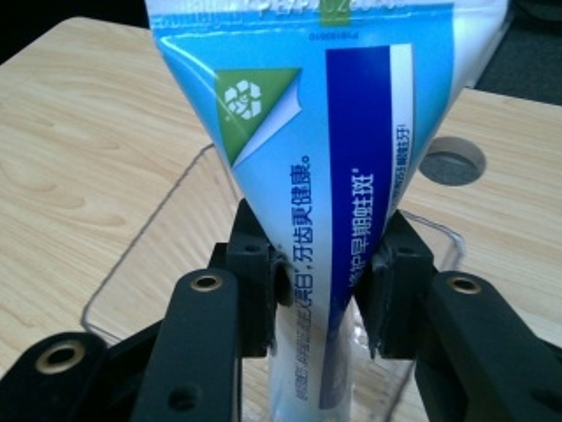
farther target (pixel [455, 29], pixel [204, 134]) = pixel [204, 134]
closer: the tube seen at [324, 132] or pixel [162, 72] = tube seen at [324, 132]
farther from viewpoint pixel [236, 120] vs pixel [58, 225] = pixel [58, 225]
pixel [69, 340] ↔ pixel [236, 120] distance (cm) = 5
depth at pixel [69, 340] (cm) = 6
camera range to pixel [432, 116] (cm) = 7
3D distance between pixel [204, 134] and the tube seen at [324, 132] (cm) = 29
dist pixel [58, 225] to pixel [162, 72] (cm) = 20
